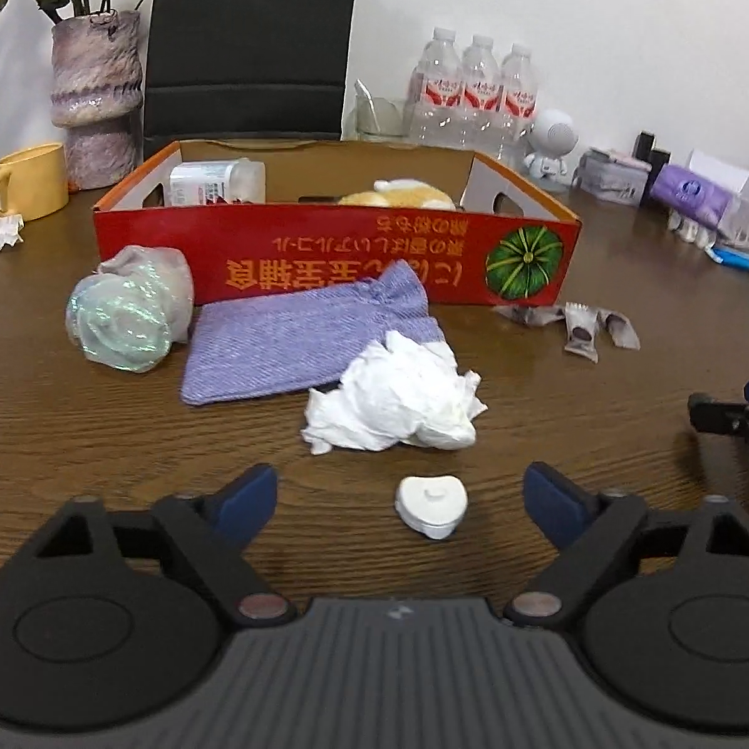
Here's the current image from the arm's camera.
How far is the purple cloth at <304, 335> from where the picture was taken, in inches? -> That's 9.5 in.
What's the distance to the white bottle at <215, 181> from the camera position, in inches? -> It's 13.4 in away.
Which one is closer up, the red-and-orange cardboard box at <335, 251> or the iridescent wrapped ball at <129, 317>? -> That's the iridescent wrapped ball.
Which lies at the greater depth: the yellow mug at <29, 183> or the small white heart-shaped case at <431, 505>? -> The yellow mug is more distant.
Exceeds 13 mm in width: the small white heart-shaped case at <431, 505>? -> Yes.
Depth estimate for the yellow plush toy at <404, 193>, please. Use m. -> The camera is 0.343 m from the yellow plush toy at <404, 193>.
